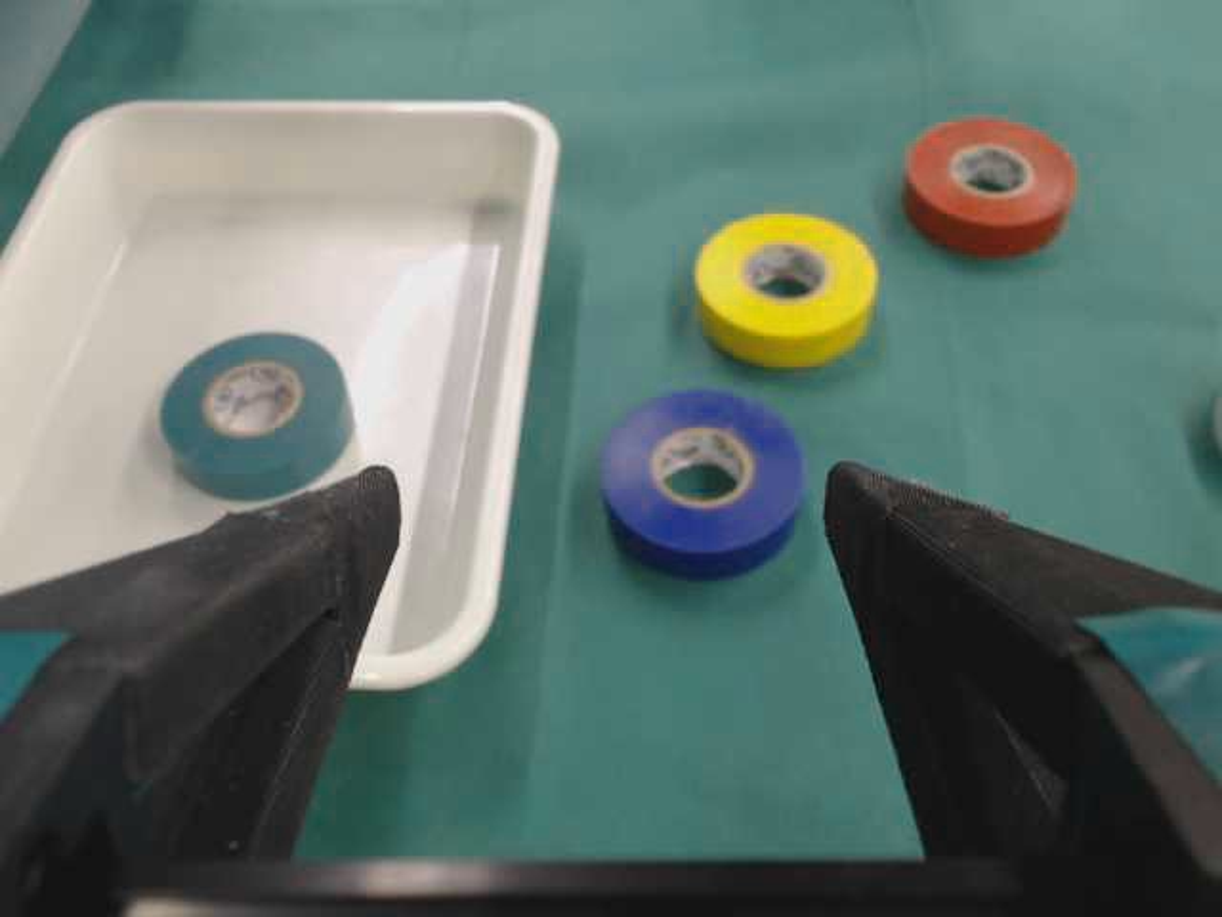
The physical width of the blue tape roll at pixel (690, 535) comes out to 72 millimetres.
